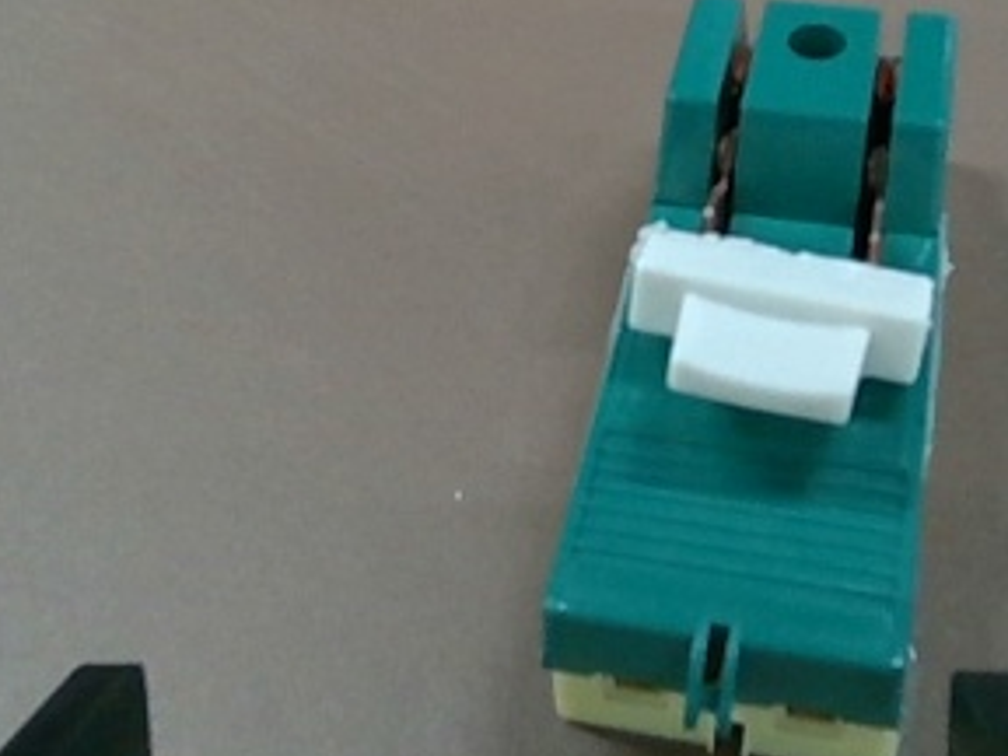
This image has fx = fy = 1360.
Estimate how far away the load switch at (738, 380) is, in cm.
17.8
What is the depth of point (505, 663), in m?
0.185
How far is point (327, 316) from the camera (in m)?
0.231
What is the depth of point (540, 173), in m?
0.255
